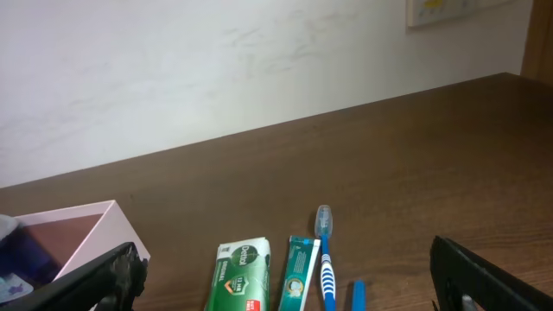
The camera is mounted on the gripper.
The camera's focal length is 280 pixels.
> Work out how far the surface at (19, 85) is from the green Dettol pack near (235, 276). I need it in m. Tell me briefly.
About 0.60 metres.
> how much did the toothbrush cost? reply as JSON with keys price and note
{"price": null, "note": "can't tell the price from a photo"}
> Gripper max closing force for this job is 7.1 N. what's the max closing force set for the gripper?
The max closing force is 7.1 N.
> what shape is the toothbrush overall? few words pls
long and thin
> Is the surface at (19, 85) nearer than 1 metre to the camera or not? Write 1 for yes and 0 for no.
1
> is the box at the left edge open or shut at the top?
It's open at the top.
